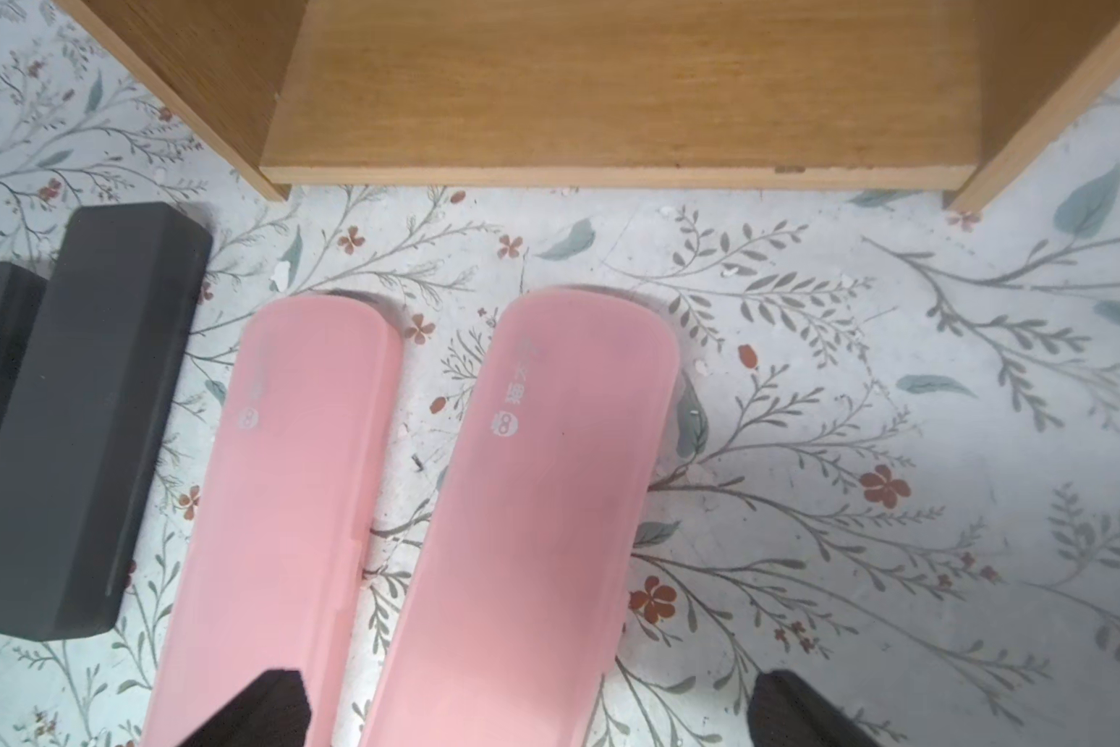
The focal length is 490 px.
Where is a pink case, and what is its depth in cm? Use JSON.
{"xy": [280, 539], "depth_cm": 20.4}
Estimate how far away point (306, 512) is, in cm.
20.5
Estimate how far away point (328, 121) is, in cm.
24.4
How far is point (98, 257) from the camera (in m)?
0.25
